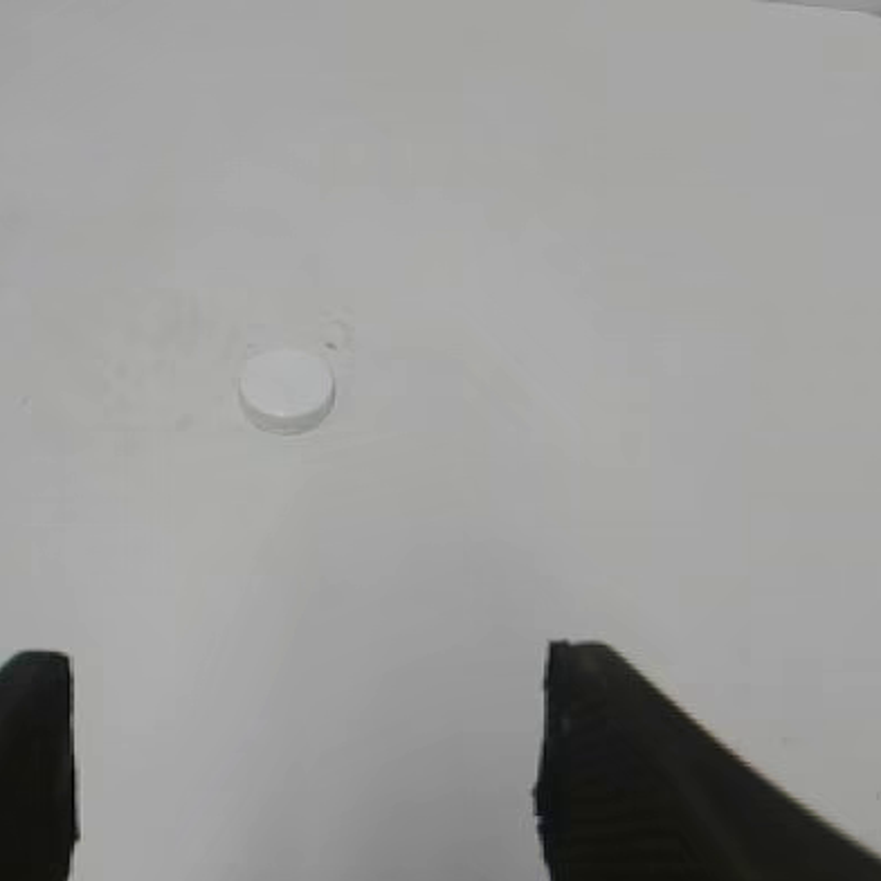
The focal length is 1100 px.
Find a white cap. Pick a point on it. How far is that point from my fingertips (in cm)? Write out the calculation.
Where the fingertips would meet: pixel (314, 730), depth ≈ 12.1 cm
White cap: pixel (286, 387), depth ≈ 42.8 cm
Forward = object depth − fingertip depth = 42.8 − 12.1 = 30.7 cm
Right of the fingertips ≈ -1.4 cm
Down from the fingertips ≈ -6.9 cm
Total distance = √(forward² + right² + down²) = √(30.7² + (-1.4)² + (-6.9)²) = 31.5 cm
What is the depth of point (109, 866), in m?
0.32
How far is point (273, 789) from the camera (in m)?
0.34
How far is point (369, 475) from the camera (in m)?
0.41
